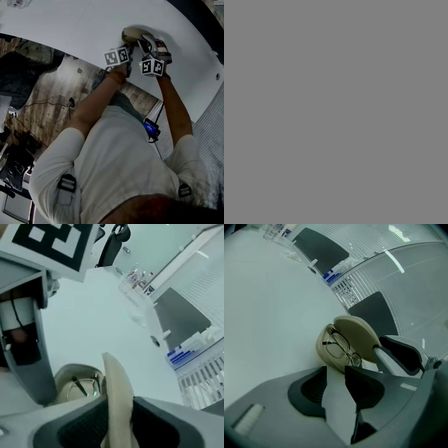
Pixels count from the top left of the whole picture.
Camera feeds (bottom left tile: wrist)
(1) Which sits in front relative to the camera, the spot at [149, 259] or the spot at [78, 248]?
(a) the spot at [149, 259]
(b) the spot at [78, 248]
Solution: b
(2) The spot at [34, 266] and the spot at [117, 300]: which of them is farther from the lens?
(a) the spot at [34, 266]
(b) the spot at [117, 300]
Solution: b
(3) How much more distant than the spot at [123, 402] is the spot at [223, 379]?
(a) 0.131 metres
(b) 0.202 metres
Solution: b
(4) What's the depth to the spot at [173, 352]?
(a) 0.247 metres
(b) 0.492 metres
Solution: b
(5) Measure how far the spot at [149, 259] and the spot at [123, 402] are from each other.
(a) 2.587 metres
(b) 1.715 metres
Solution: a
